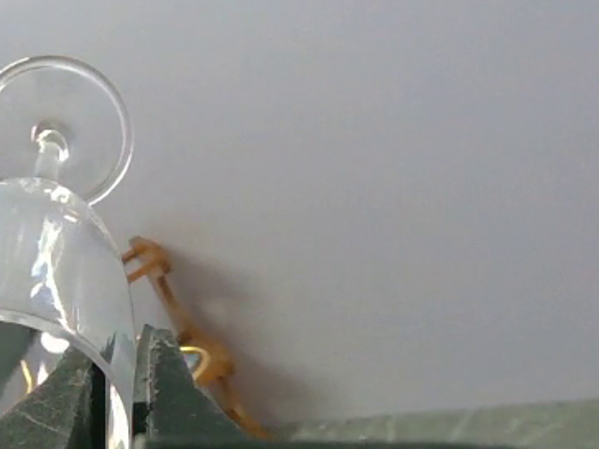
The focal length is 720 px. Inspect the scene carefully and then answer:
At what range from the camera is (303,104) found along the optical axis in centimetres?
74.2

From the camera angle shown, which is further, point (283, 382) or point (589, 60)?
point (283, 382)

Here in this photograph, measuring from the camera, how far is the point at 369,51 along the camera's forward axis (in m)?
0.696

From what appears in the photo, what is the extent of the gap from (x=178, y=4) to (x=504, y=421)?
55.5 centimetres

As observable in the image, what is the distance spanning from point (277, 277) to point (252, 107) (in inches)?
8.16

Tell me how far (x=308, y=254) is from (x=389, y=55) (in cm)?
24.1

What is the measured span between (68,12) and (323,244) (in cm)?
38.6

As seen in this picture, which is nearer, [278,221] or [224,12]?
[224,12]

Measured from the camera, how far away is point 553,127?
2.214 feet

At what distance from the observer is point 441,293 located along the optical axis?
0.789 meters

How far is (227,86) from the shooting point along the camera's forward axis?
0.759 m

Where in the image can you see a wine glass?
(0,298)

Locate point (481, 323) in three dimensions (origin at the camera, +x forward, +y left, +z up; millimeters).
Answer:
(789, -184, -104)

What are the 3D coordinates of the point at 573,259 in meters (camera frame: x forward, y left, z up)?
(0.724, -0.250, -0.034)

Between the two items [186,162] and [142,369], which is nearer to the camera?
[142,369]

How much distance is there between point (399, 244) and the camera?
0.778 m

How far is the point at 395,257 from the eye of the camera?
2.583 ft

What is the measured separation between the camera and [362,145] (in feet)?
2.435
